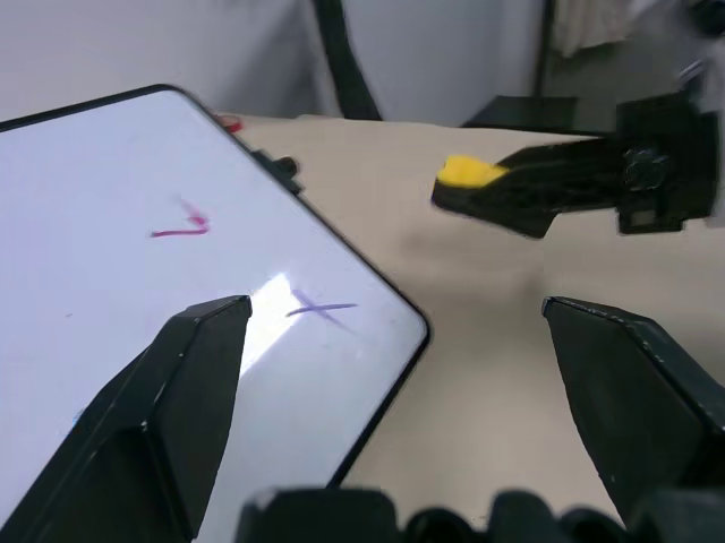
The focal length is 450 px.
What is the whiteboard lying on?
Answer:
Table
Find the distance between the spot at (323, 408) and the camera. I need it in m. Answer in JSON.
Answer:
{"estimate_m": 0.189}
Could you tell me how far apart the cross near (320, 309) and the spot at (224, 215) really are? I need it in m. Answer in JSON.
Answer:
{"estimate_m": 0.065}
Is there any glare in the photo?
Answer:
Yes, a bright reflection shows on the glossy white surface.
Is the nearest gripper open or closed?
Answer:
The nearest gripper is open.
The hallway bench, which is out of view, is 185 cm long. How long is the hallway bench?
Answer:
The hallway bench is 185 cm long.
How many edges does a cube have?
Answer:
Twelve edges
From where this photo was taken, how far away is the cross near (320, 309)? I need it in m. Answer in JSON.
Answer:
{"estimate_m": 0.213}
